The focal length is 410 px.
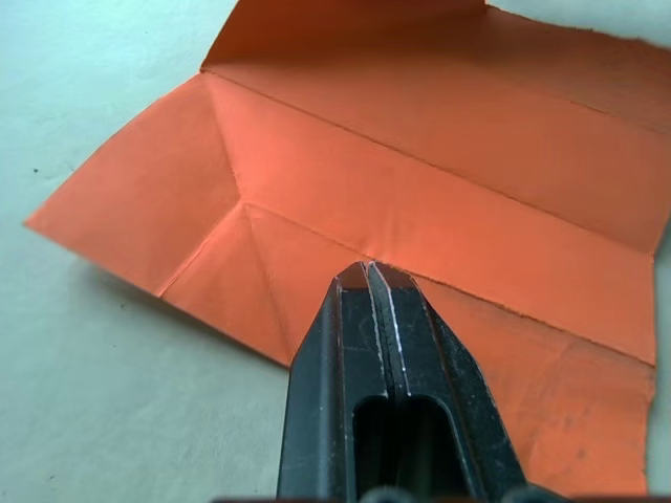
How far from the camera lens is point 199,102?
133mm

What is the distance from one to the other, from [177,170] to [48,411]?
6.7cm

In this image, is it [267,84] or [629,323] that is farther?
[267,84]

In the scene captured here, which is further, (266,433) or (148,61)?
(148,61)

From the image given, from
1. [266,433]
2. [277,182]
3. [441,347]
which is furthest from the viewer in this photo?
[277,182]

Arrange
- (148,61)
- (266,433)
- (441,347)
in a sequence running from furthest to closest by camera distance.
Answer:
(148,61) → (266,433) → (441,347)

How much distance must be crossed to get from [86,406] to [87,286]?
0.028 metres

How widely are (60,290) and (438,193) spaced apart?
106 millimetres

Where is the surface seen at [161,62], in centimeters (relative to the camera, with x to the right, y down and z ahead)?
(-6.2, -6.8, 14.6)

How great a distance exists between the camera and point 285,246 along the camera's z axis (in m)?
0.110

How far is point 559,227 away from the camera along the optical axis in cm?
12.2

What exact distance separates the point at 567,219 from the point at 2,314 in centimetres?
15.5

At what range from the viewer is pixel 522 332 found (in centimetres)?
10.0

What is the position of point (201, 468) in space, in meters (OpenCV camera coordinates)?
(-0.028, 0.046, 0.087)

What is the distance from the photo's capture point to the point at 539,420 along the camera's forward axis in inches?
3.57

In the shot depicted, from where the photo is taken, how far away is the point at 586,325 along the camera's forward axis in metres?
0.102

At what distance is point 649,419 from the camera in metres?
0.094

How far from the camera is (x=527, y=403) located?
3.62 inches

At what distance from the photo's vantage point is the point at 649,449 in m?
0.091

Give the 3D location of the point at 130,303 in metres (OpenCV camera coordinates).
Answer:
(-0.050, 0.013, 0.100)

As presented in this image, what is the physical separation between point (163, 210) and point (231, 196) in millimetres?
18

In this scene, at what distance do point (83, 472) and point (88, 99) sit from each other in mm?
114
